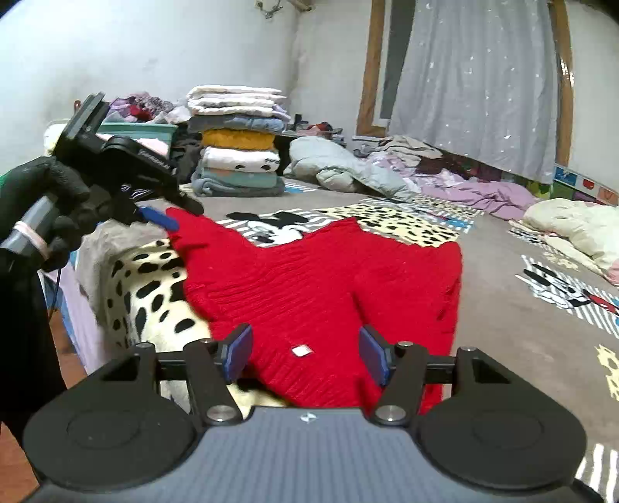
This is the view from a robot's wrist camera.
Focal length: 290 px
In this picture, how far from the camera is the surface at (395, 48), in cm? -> 163.1 centimeters, roughly.
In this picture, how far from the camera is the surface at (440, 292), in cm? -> 25.8 centimeters, roughly.
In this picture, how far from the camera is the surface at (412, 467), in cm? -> 4.0 centimeters, roughly.
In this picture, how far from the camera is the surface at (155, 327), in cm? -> 23.7 centimeters, roughly.
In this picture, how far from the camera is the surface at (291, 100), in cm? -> 229.7 centimeters, roughly.
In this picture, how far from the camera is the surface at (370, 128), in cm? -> 195.5 centimeters, roughly.
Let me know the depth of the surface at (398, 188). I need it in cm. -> It's about 101.6 centimeters away.
